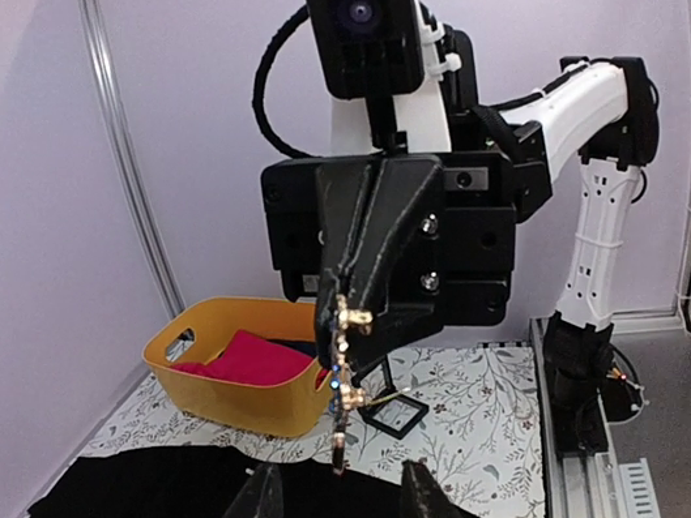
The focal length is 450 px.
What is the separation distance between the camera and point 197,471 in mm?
555

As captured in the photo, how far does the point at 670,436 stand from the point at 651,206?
35.8cm

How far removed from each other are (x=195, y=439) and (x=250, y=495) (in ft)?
2.08

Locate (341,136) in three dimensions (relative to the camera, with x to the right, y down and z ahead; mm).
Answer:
(-2, -52, 183)

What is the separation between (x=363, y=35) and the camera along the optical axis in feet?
0.46

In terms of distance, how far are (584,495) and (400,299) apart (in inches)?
17.54

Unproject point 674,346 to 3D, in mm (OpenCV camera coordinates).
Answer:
(540, 144, 585)

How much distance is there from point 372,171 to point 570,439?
508 millimetres

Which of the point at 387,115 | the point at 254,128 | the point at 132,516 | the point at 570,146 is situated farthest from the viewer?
the point at 254,128

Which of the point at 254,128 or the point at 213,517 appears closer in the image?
the point at 213,517

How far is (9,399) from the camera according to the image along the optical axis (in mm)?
528

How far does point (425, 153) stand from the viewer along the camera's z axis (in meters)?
0.17

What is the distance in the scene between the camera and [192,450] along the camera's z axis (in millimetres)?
594

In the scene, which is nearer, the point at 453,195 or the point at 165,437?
the point at 453,195

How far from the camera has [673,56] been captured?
491mm

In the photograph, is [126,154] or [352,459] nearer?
[352,459]

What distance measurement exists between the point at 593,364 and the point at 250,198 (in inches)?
24.30

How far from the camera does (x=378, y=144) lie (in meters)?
0.18

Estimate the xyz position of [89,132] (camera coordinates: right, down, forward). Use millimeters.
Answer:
(-484, -239, 725)

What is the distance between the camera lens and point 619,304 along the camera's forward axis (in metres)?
0.68

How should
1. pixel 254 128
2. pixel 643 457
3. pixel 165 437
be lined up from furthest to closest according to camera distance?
pixel 254 128 > pixel 165 437 > pixel 643 457

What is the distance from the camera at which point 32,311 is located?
23.30 inches

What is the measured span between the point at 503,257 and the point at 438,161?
4.7cm
